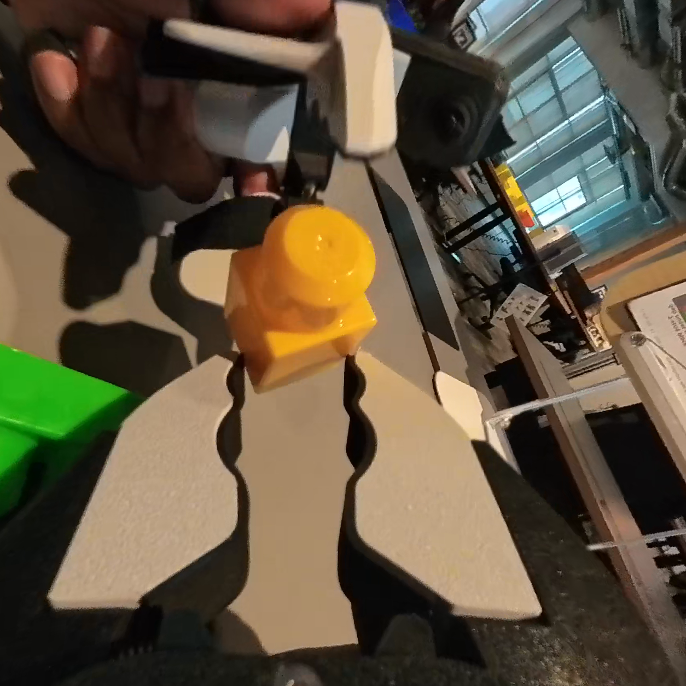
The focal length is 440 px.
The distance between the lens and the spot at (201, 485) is 7 centimeters.
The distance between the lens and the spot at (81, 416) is 11 centimeters.
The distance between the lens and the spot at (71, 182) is 18 centimeters.
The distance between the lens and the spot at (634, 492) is 271 centimeters.
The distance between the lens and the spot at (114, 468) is 8 centimeters.
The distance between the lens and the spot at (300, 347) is 11 centimeters.
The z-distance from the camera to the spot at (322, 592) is 19 centimeters.
